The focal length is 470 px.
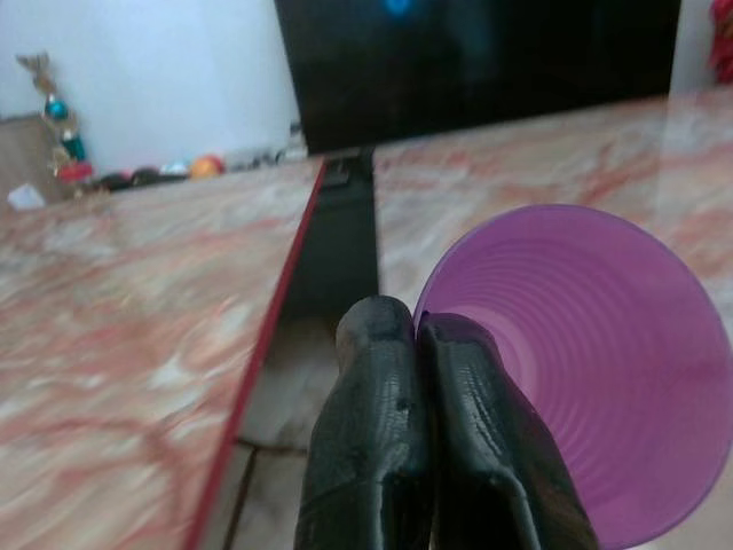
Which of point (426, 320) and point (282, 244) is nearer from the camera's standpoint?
point (426, 320)

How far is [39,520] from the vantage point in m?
0.255

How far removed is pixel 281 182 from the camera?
2.581 feet

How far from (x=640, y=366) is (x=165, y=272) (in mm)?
509

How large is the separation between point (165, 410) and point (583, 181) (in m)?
0.473

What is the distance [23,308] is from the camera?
51.8cm

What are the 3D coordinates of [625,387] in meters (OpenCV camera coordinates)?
(0.070, 0.031, 0.125)

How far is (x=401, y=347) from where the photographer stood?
78 mm

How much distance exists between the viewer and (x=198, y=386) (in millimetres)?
330

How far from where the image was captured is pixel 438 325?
0.280 feet

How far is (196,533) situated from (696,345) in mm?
234

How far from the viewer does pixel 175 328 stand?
0.409 m

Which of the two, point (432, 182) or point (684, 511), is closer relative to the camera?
point (684, 511)

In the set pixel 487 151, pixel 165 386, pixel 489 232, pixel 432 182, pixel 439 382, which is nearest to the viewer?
pixel 439 382

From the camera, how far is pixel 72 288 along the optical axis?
21.45 inches

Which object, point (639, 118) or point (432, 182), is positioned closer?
point (432, 182)

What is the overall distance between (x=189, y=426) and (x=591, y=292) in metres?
0.259

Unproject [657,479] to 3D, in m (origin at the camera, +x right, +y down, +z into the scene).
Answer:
(0.065, 0.046, 0.103)

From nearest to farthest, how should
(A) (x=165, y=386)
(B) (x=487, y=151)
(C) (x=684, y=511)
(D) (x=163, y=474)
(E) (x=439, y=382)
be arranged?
(E) (x=439, y=382)
(C) (x=684, y=511)
(D) (x=163, y=474)
(A) (x=165, y=386)
(B) (x=487, y=151)

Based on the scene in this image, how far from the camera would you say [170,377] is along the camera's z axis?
13.66 inches

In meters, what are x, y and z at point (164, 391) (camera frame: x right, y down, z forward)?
(-0.147, 0.083, 0.333)

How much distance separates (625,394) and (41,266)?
74.3 centimetres

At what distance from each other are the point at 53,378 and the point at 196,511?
22.2 cm
